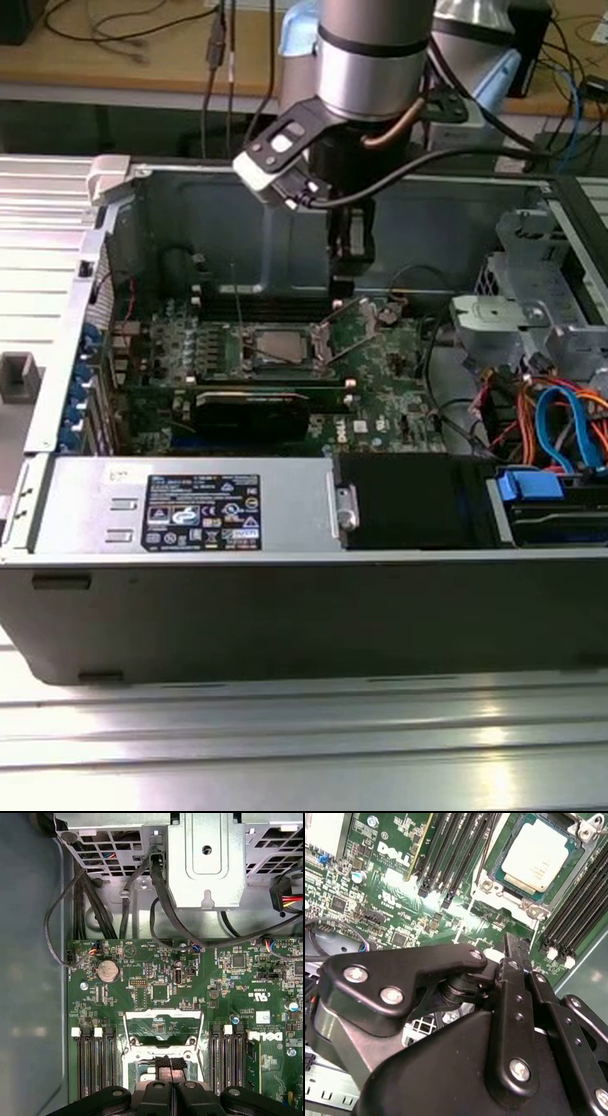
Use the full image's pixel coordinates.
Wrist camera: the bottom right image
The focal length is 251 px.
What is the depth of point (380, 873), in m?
0.20
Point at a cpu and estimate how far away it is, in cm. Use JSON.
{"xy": [538, 858], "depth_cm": 19.3}
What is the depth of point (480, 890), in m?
0.21
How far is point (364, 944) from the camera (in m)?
0.23
